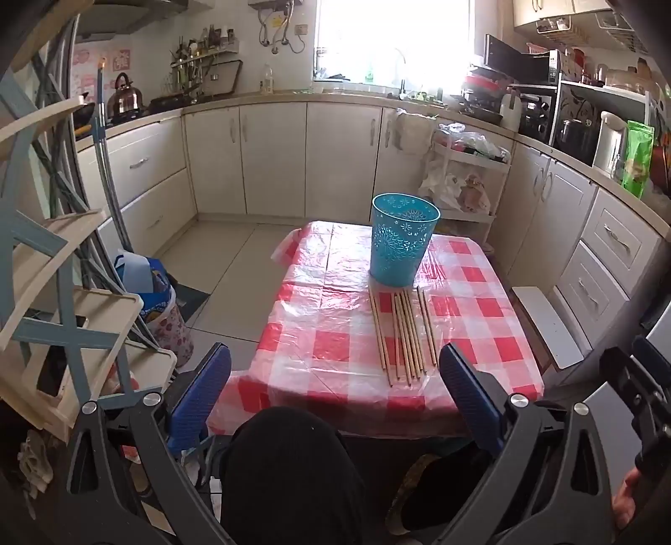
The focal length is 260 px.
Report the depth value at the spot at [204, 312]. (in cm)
98.9
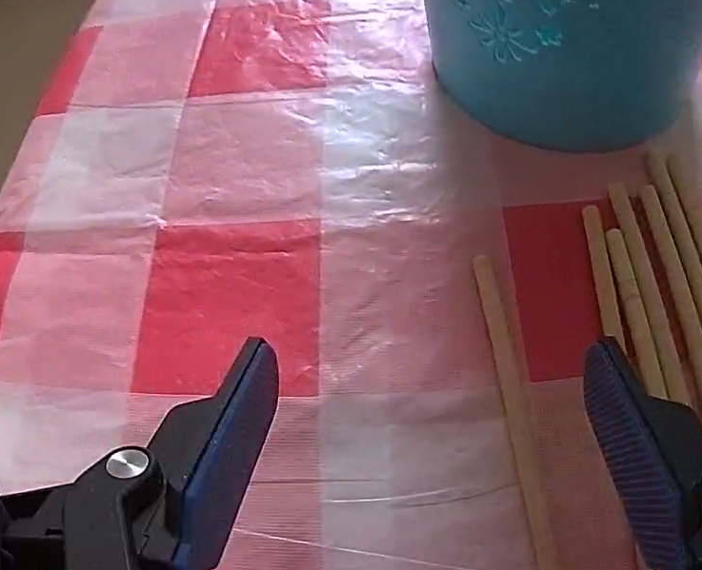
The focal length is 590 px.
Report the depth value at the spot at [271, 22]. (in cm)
22.6
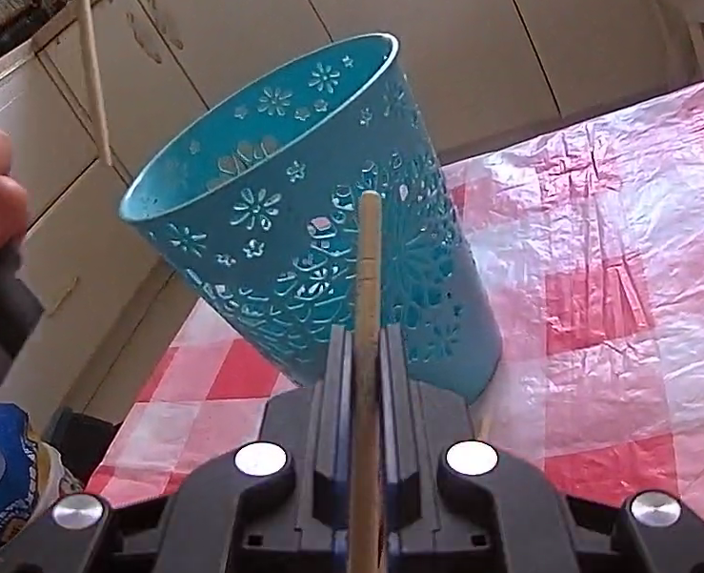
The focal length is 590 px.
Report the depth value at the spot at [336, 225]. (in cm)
20.4
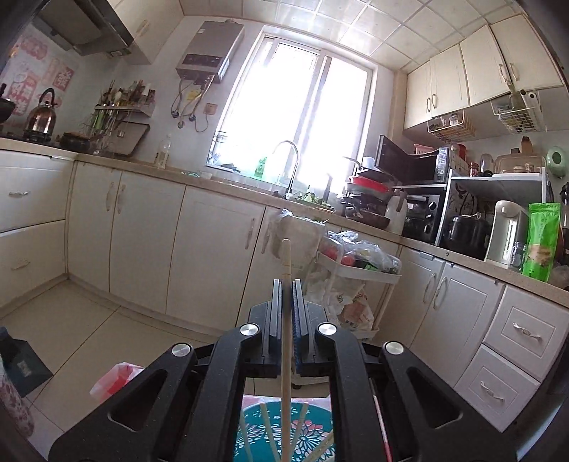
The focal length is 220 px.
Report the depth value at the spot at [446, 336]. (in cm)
62.2
